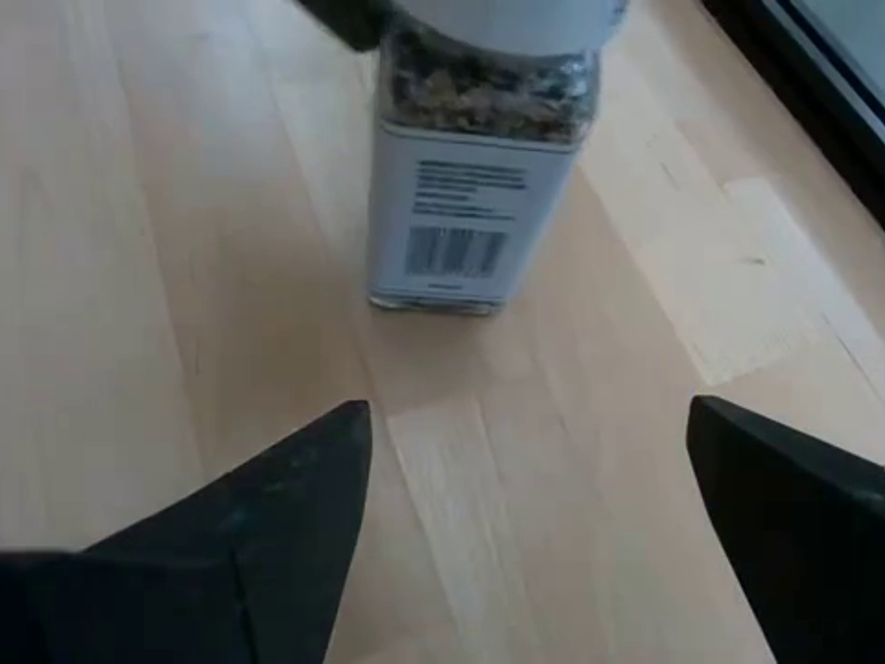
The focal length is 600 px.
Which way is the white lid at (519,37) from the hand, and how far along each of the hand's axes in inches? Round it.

0 in left, 3 in up, 0 in forward.

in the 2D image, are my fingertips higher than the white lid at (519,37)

No.

